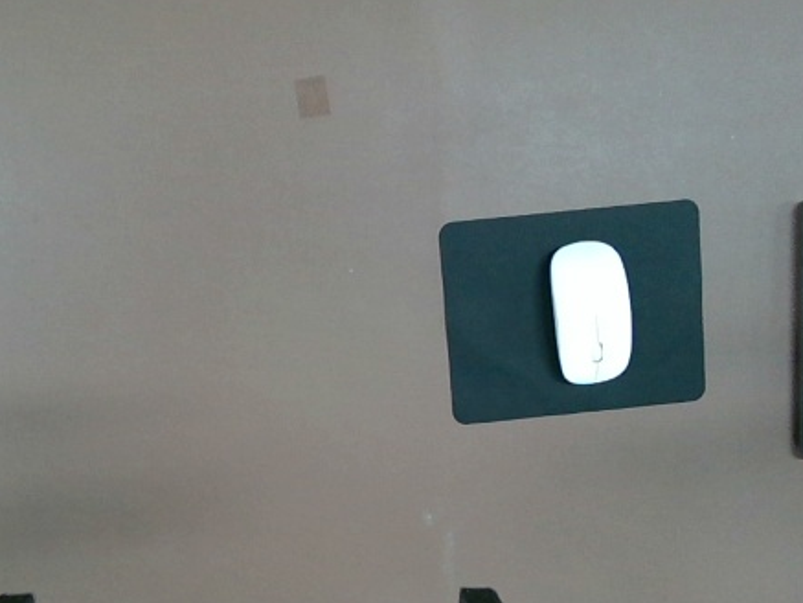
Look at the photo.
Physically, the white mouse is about 0.111 metres in length.
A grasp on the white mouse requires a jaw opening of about 0.057 metres.
